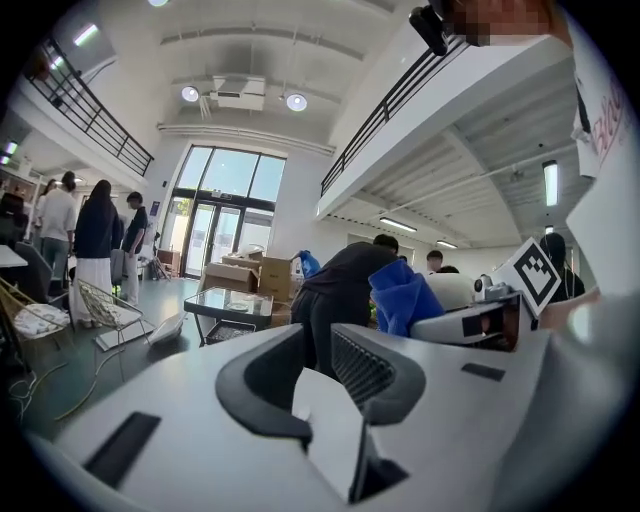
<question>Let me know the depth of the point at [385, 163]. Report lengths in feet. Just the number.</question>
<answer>5.4</answer>
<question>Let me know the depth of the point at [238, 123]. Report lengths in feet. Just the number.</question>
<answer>11.8</answer>
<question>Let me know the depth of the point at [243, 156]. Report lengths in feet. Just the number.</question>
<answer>14.5</answer>
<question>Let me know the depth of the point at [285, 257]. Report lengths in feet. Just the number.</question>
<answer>14.7</answer>
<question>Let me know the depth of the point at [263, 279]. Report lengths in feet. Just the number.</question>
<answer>10.2</answer>
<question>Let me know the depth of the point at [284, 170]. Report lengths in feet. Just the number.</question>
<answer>14.9</answer>
